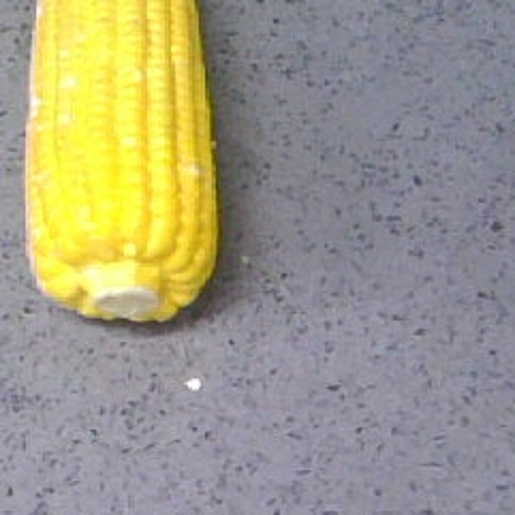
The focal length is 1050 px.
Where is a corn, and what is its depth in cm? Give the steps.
Location: (120, 146)
Edge pixels: (30, 100), (208, 100)
Size in pixels = 208 − 30 = 178 px
Real size ≈ 4.9 cm
Depth = focal length × real size ÷ size in pixels = 1050 × 4.9 ÷ 178 = 28.9 cm
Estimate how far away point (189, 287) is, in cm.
27.3
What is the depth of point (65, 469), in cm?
27.4
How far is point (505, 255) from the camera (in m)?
0.303
